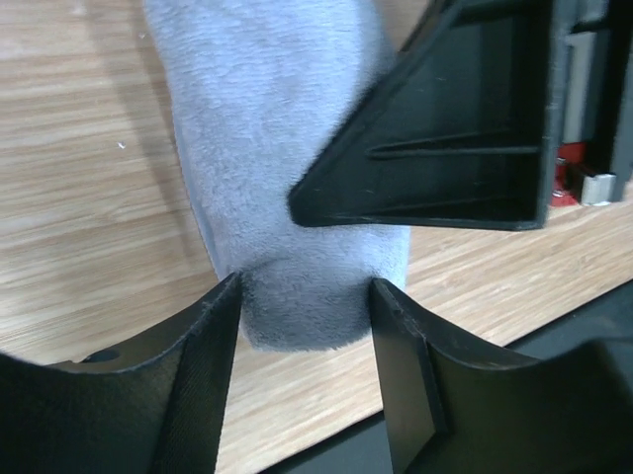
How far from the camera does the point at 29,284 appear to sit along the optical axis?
0.452 ft

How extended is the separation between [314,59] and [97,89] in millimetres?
81

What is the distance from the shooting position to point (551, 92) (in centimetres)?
9.3

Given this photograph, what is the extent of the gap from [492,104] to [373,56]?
4.6 cm

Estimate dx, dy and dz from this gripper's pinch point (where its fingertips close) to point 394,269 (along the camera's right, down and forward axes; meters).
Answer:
(0.033, -0.006, 0.003)

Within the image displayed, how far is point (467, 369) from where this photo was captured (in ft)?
0.200

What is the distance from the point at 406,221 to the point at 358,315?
0.042 metres

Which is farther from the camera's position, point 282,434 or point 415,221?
point 282,434

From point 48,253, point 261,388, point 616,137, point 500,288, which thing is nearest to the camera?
point 616,137

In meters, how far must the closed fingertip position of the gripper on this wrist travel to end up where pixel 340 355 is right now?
0.061

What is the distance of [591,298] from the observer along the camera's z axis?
272 mm

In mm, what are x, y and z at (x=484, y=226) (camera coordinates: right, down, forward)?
(50, -4, 117)

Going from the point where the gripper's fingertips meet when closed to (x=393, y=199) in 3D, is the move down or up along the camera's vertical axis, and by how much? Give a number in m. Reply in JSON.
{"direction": "up", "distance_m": 0.031}

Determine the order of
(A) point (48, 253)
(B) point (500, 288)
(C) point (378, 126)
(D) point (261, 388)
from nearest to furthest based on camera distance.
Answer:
(C) point (378, 126) → (A) point (48, 253) → (D) point (261, 388) → (B) point (500, 288)

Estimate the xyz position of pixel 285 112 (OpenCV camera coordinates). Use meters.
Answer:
(-0.011, -0.043, 0.131)

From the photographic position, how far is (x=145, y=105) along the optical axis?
148mm

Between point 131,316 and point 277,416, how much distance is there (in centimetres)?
8.1

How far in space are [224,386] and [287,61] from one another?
10.7cm

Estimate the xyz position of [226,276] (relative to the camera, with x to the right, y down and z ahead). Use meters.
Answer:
(-0.032, 0.014, 0.139)

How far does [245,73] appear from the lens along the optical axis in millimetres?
129

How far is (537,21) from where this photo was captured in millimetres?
94

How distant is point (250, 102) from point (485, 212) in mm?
84

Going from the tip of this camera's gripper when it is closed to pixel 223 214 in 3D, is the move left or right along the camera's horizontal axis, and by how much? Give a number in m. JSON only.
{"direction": "left", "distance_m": 0.030}

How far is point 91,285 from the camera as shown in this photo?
0.478 ft

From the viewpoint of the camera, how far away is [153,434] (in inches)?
2.57

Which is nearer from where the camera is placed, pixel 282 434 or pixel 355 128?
pixel 355 128

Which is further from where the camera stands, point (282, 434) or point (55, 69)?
point (282, 434)
